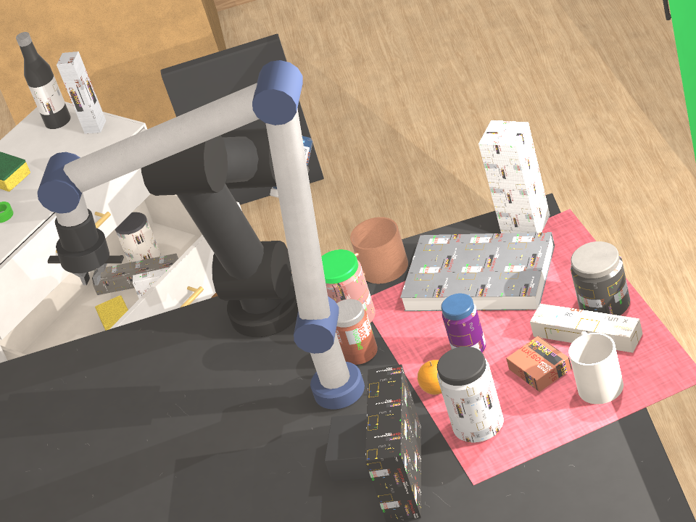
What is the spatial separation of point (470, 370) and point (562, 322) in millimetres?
270

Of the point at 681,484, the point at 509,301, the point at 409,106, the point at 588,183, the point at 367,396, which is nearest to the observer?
the point at 367,396

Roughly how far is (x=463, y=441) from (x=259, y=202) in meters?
2.060

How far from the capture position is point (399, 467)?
3196 millimetres

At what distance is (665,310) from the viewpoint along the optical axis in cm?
465.9

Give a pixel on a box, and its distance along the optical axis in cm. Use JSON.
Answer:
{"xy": [586, 321], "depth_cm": 346.9}

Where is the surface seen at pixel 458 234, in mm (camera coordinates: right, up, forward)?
(204, 49, 3732)

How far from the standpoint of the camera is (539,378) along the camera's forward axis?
3.405 m

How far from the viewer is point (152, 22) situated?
533.7 cm

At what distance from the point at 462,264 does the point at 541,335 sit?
0.232 meters

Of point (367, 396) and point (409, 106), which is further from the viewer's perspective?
point (409, 106)

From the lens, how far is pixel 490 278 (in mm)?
3619

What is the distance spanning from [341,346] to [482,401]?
1.158 ft

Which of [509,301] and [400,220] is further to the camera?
[400,220]

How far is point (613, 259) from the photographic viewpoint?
3.453 metres

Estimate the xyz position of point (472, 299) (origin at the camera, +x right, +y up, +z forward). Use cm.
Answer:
(22.1, -6.8, 359.9)

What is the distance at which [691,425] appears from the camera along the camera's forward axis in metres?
4.371

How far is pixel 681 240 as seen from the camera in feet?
15.841
